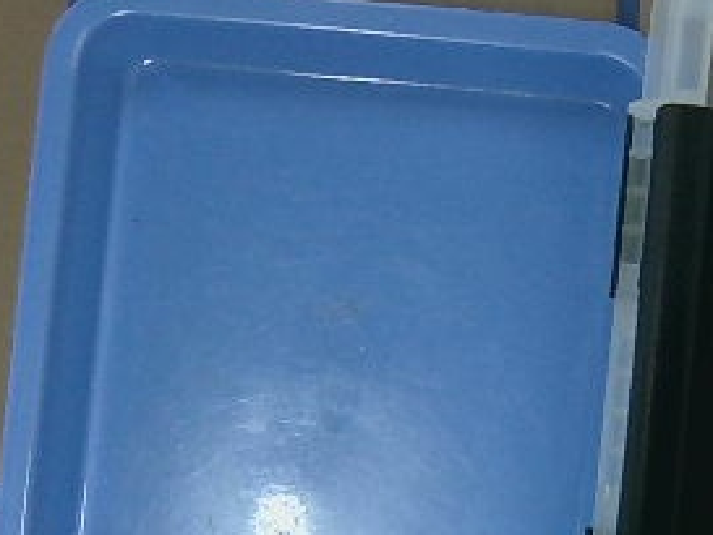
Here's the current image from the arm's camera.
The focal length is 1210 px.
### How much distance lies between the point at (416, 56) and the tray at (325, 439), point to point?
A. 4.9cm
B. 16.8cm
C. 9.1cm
B. 16.8cm

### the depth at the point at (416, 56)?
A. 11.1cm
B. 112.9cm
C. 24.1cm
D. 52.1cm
D. 52.1cm

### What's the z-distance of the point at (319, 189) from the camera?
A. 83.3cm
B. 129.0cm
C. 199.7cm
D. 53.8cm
D. 53.8cm

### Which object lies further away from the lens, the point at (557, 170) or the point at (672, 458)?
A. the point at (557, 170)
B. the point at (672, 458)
A. the point at (557, 170)

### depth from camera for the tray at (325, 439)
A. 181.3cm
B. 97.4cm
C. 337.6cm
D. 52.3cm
D. 52.3cm

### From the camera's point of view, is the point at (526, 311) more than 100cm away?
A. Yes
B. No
B. No

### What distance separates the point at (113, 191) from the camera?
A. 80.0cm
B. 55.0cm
B. 55.0cm

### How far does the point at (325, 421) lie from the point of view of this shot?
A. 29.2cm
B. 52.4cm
B. 52.4cm

